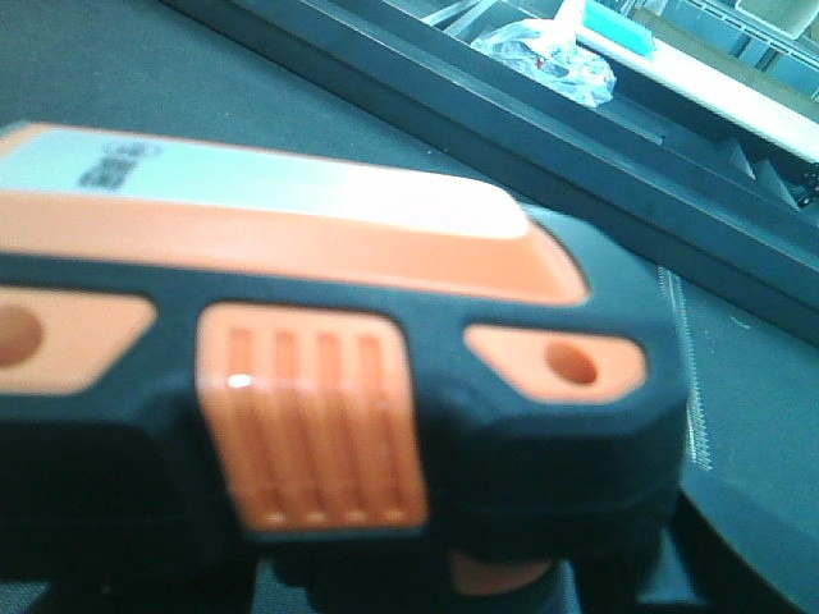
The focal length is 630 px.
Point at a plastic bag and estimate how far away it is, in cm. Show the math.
Pixel: (539, 47)
Edges: (502, 28), (613, 86)
Size in pixels = √((613 − 502)² + (86 − 28)²) = 125 px
True size ≈ 26.9 cm
Distance from the camera = focal length × true size ÷ size in pixels = 630 × 26.9 ÷ 125 = 135.6 cm
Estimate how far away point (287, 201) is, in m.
0.073
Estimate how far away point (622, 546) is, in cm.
6.5
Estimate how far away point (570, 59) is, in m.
1.332
